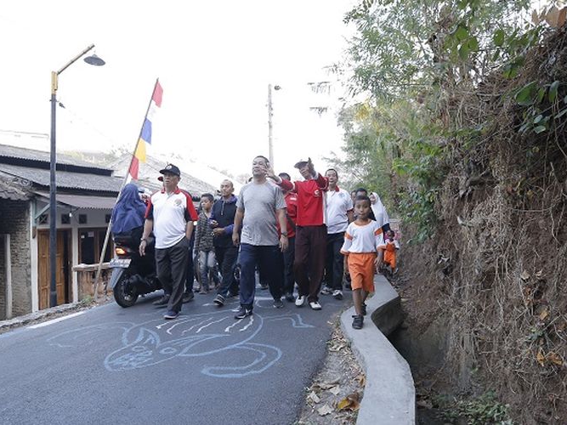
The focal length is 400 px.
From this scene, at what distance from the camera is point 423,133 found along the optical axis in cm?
484

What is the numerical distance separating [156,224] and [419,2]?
165 inches

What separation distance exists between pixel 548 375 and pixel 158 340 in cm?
332

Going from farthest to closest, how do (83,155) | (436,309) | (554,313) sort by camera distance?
(83,155) > (436,309) > (554,313)

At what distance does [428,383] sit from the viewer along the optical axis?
4515mm

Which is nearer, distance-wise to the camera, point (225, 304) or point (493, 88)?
point (493, 88)

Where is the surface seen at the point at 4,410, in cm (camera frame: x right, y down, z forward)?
(-188, 134, 271)

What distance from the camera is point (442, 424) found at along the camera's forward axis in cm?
363

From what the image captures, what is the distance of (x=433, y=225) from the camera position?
16.8 ft

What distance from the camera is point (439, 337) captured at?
193 inches

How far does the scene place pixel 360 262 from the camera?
4.14 metres

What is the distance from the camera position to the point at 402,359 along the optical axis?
121 inches

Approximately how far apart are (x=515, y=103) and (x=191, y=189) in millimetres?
21330

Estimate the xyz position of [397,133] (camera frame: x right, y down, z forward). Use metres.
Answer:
(1.88, -1.31, 6.54)

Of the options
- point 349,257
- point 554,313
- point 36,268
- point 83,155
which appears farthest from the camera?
point 83,155

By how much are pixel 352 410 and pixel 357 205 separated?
7.42 feet

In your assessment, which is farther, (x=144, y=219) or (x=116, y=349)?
(x=144, y=219)

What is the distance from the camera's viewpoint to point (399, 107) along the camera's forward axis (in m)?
7.00

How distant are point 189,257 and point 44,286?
804 cm

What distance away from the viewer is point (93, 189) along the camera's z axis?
39.0 feet

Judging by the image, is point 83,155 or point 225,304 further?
point 83,155

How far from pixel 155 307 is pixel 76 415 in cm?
288

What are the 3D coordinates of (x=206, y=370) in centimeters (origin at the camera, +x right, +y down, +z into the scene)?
(-61, 127, 321)
